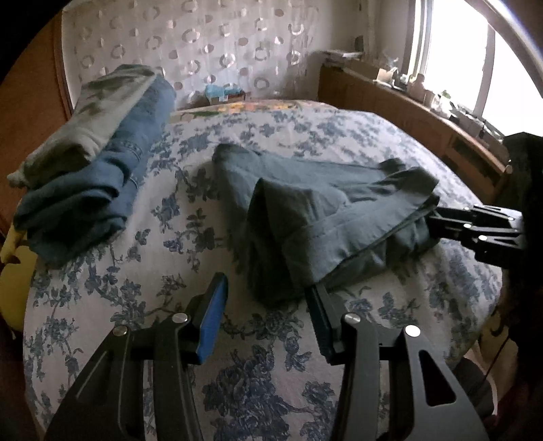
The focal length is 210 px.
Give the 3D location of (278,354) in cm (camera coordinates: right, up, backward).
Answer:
(0.7, -7.5, -10.9)

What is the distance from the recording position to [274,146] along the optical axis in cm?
26.7

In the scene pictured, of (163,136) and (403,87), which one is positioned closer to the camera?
(163,136)

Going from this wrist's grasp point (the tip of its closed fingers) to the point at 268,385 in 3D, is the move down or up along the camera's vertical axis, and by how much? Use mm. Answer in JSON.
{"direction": "down", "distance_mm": 55}

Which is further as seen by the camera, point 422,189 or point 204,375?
point 422,189

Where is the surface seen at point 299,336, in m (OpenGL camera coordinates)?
(0.020, -0.066, -0.117)

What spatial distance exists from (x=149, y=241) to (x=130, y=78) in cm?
24.7

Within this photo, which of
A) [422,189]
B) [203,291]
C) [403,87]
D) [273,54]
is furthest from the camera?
[273,54]

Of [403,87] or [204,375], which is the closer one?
[204,375]

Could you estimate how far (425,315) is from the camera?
12.0 centimetres

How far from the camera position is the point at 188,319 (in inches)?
2.92

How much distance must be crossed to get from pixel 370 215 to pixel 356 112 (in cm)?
41.5

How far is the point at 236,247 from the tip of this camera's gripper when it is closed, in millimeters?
42

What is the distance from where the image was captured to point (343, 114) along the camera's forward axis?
39.1cm

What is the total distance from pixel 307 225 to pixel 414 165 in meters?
0.295

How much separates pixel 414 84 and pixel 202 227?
5.993ft

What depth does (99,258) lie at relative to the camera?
14.3 cm

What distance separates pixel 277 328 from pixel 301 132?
0.289m

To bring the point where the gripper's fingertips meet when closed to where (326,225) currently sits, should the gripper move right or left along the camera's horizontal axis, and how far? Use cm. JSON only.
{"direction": "right", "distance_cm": 3.5}

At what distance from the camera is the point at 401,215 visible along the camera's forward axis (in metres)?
0.148

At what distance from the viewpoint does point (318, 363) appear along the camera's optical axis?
0.105 m

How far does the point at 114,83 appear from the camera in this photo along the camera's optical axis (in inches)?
7.23

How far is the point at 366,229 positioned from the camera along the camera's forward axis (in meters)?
0.129

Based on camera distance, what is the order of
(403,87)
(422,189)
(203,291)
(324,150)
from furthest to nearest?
(403,87) > (324,150) > (422,189) > (203,291)

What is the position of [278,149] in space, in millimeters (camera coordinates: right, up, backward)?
(16, 104, -262)

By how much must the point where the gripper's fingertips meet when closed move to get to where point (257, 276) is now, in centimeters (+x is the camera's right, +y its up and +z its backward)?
(-0.6, 0.4, -0.2)

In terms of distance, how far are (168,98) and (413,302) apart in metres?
0.373
